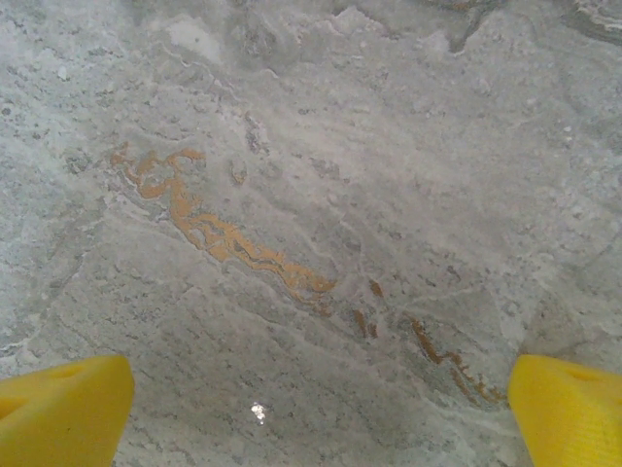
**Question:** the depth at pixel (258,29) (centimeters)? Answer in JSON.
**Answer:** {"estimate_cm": 10.0}

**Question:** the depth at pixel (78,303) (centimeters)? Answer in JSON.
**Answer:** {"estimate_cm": 10.9}

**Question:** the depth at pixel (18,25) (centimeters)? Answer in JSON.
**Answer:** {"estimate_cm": 11.0}

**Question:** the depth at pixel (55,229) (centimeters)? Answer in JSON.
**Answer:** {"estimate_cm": 10.9}

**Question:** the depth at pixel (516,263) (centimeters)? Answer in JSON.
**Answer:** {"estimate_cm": 9.3}

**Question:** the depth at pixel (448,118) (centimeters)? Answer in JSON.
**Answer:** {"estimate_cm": 9.4}

